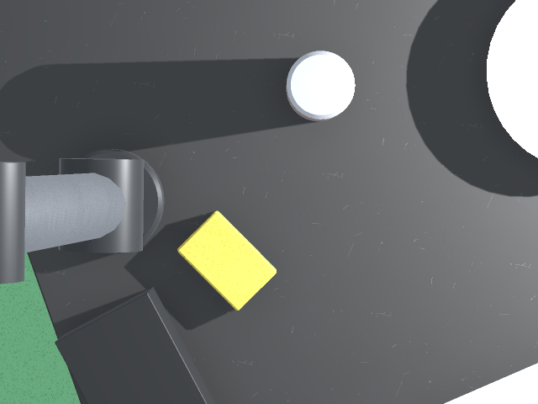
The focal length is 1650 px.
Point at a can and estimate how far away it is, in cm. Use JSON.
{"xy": [319, 86], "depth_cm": 158.3}
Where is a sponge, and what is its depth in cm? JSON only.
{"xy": [227, 260], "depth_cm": 168.4}
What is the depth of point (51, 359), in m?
2.41
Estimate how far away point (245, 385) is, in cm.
171.6
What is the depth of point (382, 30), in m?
1.70
